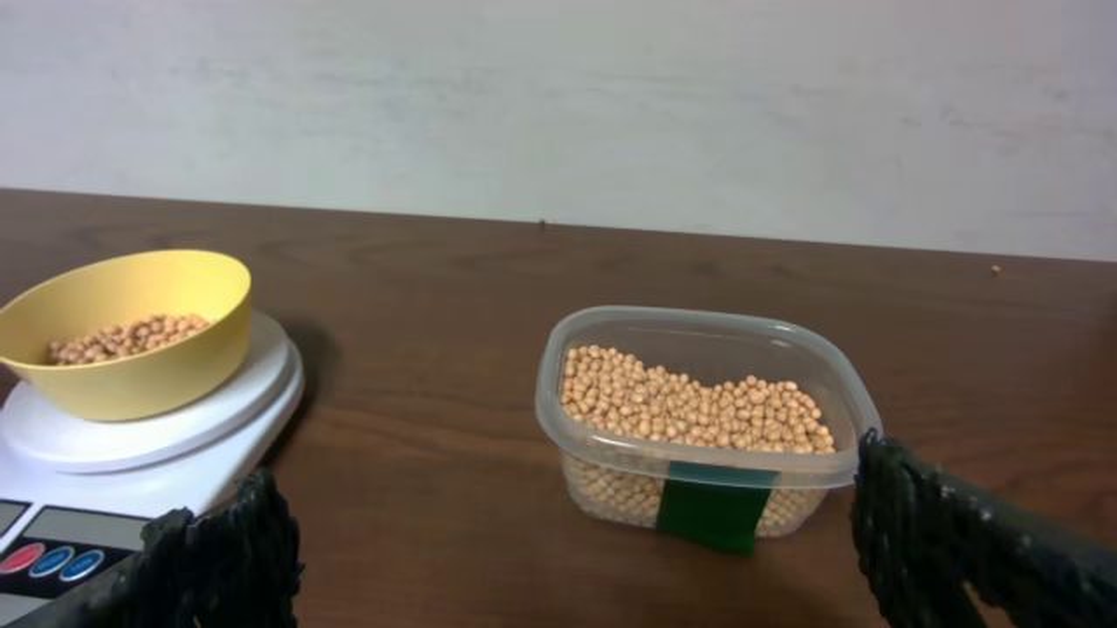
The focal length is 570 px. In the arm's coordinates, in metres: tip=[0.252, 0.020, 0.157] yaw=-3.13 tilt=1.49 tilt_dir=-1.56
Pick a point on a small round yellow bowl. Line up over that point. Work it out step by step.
Small round yellow bowl: at (126, 288)
Spot straight below the gripper: below the picture
Offset right in the picture ≈ -0.256 m
Offset up in the picture ≈ 0.236 m
Picture right, in the arm's axes = (cos(yaw), sin(yaw)) = (cos(-3.13), sin(-3.13)) = (-1.000, -0.012)
Picture up, in the arm's axes = (-sin(yaw), cos(yaw)) = (0.012, -1.000)
Move = offset right × picture right + offset up × picture up = -0.256 × (-1.000, -0.012) + 0.236 × (0.012, -1.000) = (0.259, -0.233) m
New position = tip + move = (0.252, 0.020) + (0.259, -0.233) = (0.511, -0.213) m
Length of the move = √(0.259² + (-0.233)²) = 0.348 m
Already lined up (within 0.02 m)? 0.348 ≥ 0.02, so no
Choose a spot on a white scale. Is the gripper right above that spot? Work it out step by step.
White scale: at (95, 477)
Spot straight below the gripper: below the picture
Offset right in the picture ≈ -0.219 m
Offset up in the picture ≈ 0.134 m
Picture right, in the arm's axes = (cos(yaw), sin(yaw)) = (cos(-3.13), sin(-3.13)) = (-1.000, -0.012)
Picture up, in the arm's axes = (-sin(yaw), cos(yaw)) = (0.012, -1.000)
Move = offset right × picture right + offset up × picture up = -0.219 × (-1.000, -0.012) + 0.134 × (0.012, -1.000) = (0.221, -0.131) m
New position = tip + move = (0.252, 0.020) + (0.221, -0.131) = (0.473, -0.111) m
Length of the move = √(0.221² + (-0.131)²) = 0.257 m
Lined up (within 0.02 m)? 0.257 ≥ 0.02, so no
